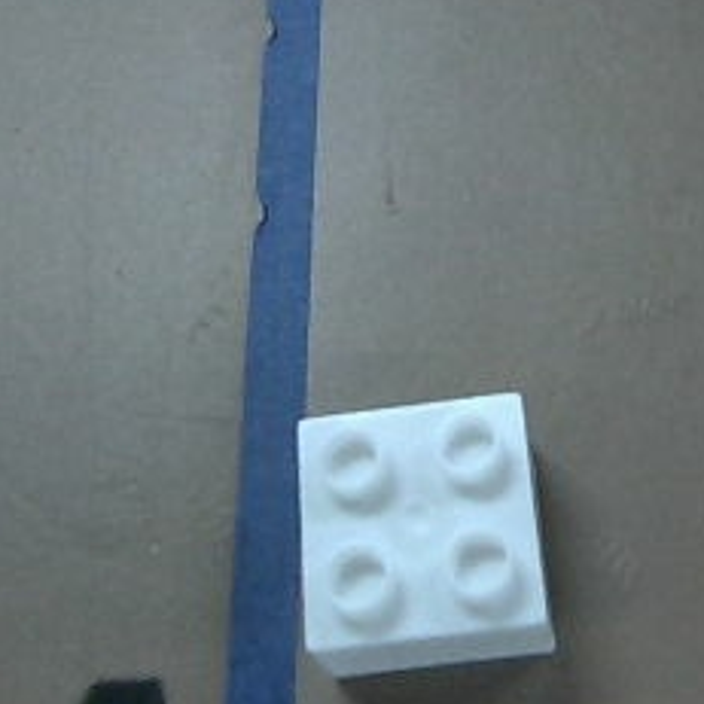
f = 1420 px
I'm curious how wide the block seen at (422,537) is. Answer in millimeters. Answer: Probably around 32 millimeters.
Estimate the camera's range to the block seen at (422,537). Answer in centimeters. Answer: It's roughly 18.9 centimeters from the lens.
